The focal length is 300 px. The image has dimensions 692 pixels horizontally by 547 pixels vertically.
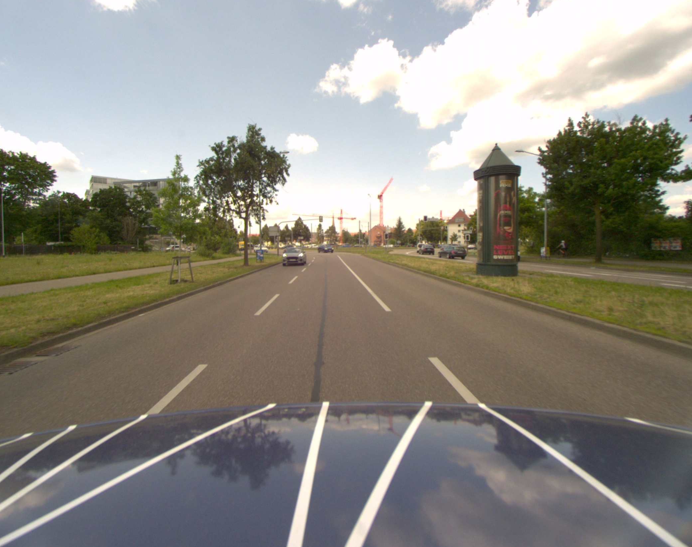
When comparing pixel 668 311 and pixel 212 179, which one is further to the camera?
pixel 212 179

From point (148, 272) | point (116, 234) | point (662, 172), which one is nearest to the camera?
point (148, 272)

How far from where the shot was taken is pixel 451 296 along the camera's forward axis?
9.49 m

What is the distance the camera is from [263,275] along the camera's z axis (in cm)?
1774

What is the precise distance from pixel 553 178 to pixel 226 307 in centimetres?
2563

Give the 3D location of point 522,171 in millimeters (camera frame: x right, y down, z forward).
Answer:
(6823, -3995, 12081)

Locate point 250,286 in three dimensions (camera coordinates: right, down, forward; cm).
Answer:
(-419, 56, 1300)

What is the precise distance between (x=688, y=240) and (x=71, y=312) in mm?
34457

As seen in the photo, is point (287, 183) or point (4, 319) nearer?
point (4, 319)

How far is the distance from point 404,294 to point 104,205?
3055 inches

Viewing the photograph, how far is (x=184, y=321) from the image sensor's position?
274 inches

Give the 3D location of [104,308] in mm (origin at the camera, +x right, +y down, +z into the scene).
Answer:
(-6462, 935, 7735)

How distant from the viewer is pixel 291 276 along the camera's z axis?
16.6 m

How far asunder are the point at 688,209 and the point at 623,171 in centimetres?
687

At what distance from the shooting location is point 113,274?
1653 cm

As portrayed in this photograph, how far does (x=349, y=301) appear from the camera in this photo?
909cm

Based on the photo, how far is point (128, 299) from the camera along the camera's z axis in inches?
365

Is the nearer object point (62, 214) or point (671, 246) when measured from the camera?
point (671, 246)

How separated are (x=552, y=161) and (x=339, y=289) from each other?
69.7 ft

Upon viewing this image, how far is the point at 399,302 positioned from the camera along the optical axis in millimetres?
8829

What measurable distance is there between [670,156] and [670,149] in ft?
10.7

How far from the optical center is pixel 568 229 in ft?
120

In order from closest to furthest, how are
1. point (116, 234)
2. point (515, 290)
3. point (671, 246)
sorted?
1. point (515, 290)
2. point (671, 246)
3. point (116, 234)
